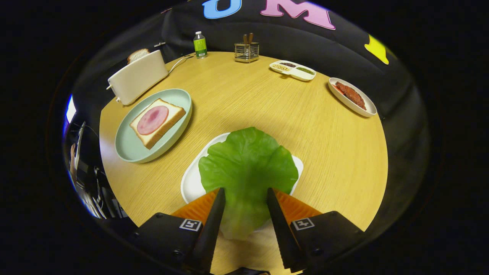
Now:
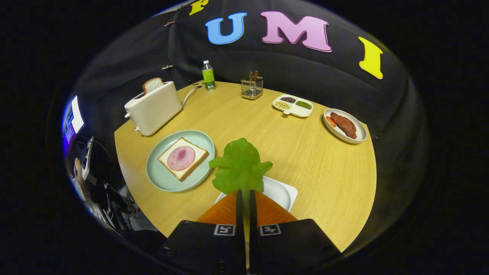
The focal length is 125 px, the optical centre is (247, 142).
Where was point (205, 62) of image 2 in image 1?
[197, 33]
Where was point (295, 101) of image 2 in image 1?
[295, 66]
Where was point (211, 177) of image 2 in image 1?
[186, 141]
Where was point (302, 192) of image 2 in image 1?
[309, 164]
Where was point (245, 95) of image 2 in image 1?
[239, 58]
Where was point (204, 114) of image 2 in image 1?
[190, 77]
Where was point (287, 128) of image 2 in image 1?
[287, 88]
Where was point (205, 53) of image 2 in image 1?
[199, 27]
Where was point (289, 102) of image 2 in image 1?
[288, 66]
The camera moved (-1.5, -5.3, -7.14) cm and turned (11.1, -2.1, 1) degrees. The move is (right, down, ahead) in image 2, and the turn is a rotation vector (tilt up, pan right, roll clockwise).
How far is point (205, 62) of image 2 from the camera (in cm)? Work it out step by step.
Match in image 1: (197, 33)
Lens distortion: too large to triangulate
Depth ≈ 51.5 cm
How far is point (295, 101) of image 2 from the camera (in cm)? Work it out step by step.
Match in image 1: (295, 66)
Lens distortion: too large to triangulate
Depth ≈ 47.8 cm
